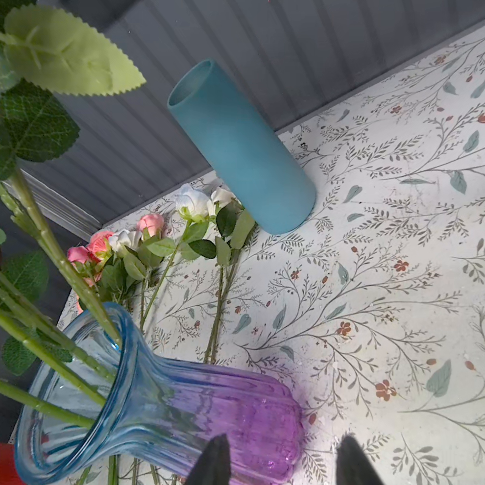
[request] Does moving the gripper forward 32 inches result in the fingertips stopping short of the teal cylinder vase?
Options: No | Yes
[reply] No
[request] Going sideways, which direction moves the gripper toward the teal cylinder vase: right or left?
Options: right | left
[reply] left
[request] Which vertical direction, in this photo, should the gripper move to put distance between itself and the teal cylinder vase?
Options: up | down
[reply] down
